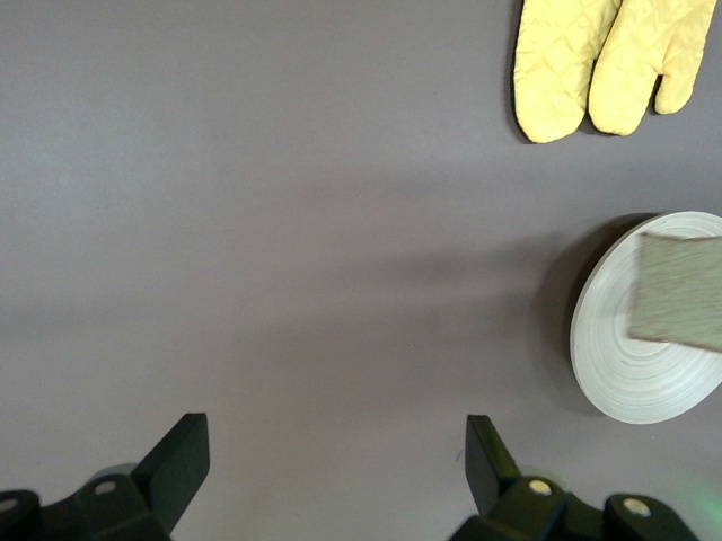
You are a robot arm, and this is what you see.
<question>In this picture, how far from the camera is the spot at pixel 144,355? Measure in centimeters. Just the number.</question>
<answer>47.4</answer>
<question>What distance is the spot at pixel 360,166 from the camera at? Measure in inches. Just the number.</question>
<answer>19.0</answer>
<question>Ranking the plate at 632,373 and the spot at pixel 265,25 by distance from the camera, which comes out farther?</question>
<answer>plate at 632,373</answer>
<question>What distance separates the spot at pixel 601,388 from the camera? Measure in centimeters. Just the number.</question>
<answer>59.0</answer>
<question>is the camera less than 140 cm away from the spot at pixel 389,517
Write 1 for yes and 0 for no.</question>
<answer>1</answer>
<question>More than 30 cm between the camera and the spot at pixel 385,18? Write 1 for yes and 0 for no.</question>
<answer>1</answer>
